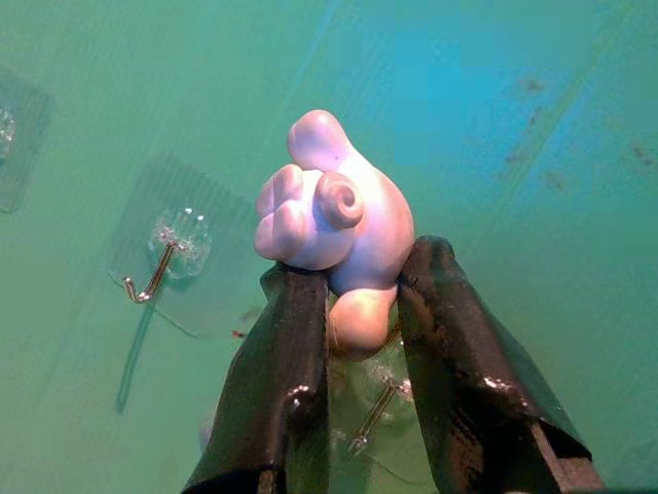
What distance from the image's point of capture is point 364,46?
0.13 metres

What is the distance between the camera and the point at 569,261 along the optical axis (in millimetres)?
116

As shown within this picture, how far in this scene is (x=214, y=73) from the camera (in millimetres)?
140

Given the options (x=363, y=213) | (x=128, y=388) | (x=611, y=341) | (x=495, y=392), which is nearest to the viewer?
(x=495, y=392)

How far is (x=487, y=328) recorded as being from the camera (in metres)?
0.07

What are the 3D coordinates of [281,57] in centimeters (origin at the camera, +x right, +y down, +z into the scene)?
(-1.5, -6.0, 13.4)

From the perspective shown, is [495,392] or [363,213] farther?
[363,213]

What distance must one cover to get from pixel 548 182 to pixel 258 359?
0.318 ft

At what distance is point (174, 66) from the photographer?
5.67 inches

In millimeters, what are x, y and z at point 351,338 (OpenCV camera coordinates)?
(5, 20, 87)

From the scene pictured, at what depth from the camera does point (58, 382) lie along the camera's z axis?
0.528 feet

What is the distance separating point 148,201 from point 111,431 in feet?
0.29

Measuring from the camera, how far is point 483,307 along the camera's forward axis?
0.243 ft

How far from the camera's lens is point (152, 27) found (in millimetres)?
146

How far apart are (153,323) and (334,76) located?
0.348ft

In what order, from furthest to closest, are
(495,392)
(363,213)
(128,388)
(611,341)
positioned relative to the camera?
(128,388) → (611,341) → (363,213) → (495,392)

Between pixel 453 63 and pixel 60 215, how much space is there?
15.1 centimetres

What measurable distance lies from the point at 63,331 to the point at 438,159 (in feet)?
0.50

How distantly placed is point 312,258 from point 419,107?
67mm

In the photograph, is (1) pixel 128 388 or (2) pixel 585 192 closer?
(2) pixel 585 192

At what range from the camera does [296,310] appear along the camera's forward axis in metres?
0.08

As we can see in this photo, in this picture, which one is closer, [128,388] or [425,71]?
[425,71]

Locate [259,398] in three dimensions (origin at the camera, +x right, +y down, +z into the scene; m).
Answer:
(-0.010, 0.023, 0.060)
